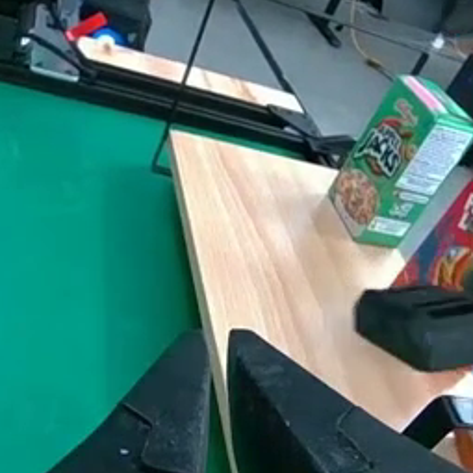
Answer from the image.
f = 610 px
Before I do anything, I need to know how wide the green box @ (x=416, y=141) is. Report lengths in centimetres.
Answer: 7.4
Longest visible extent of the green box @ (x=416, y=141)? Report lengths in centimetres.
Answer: 12.6
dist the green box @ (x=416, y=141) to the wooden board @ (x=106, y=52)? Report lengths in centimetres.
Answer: 41.3
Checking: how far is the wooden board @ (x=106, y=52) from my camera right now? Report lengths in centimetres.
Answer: 72.7
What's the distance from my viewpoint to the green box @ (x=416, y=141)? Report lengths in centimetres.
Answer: 45.0
